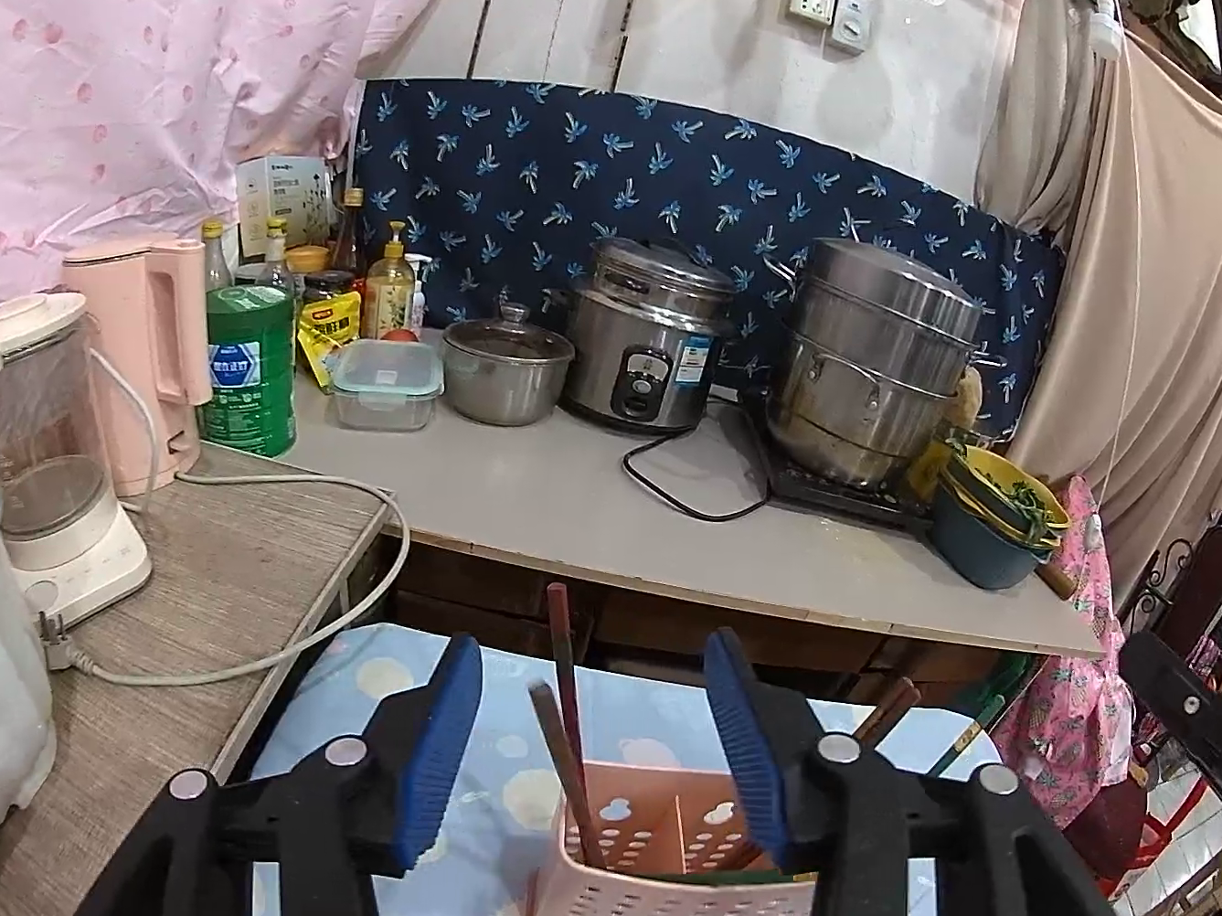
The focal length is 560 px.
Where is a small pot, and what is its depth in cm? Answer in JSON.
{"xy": [504, 365], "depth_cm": 72.4}
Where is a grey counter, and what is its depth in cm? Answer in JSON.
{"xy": [590, 495], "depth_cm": 66.8}
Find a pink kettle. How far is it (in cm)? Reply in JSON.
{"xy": [138, 360], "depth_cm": 37.5}
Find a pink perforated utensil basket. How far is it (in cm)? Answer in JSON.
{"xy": [663, 900], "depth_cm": 20.7}
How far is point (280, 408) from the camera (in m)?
0.569
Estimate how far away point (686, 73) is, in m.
0.848
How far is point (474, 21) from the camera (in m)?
0.803
